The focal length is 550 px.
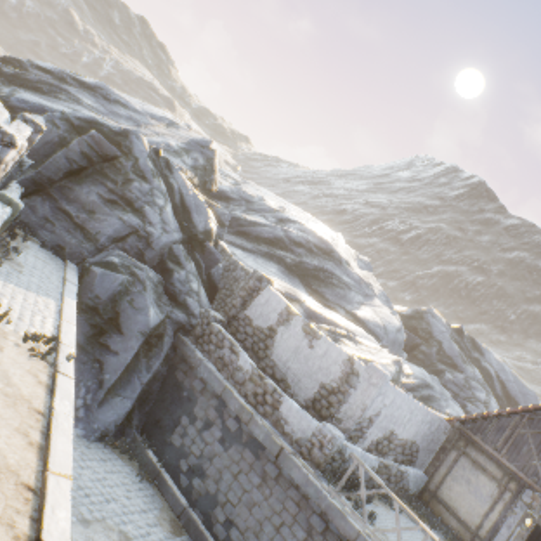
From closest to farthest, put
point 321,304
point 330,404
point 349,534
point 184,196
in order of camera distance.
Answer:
1. point 349,534
2. point 330,404
3. point 184,196
4. point 321,304

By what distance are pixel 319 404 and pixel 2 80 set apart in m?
21.3

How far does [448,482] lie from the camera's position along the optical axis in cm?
1892

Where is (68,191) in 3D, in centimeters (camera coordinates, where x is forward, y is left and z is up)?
(2044, 672, 279)

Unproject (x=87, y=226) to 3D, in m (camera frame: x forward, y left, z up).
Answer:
(19.71, 5.85, 1.54)

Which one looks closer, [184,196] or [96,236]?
[96,236]

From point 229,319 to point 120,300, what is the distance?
12.6 ft

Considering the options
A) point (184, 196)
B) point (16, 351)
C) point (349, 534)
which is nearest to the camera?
point (16, 351)

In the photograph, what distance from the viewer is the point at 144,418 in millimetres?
19170

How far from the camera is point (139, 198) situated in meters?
20.1

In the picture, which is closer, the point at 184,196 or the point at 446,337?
the point at 184,196

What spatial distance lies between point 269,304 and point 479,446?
873cm

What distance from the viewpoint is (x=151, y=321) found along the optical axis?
18801 mm

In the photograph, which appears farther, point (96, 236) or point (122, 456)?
point (96, 236)

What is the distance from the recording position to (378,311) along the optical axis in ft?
108

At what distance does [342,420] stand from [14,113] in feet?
55.2

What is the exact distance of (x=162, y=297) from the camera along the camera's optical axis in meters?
19.9

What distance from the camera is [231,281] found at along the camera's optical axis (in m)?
22.1

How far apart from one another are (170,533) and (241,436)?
9.68 ft

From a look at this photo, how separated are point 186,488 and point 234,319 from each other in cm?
569

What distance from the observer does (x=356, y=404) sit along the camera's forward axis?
1669 cm

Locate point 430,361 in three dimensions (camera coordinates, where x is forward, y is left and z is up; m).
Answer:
(36.44, -10.86, -6.09)

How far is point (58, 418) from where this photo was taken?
994 cm
